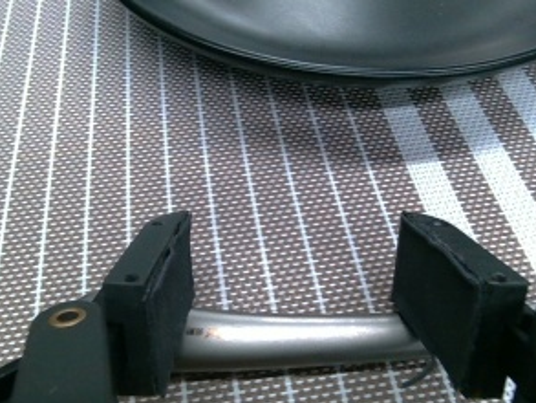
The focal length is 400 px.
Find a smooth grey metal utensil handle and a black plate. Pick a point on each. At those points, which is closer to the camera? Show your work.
Smooth grey metal utensil handle: pixel (235, 341), depth ≈ 9.7 cm
Black plate: pixel (352, 41), depth ≈ 14.5 cm
Compare the depths: 9.7 < 14.5
Answer: smooth grey metal utensil handle
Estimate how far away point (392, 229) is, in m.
0.117
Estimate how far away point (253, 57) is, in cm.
11.1
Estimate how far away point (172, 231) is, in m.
0.084
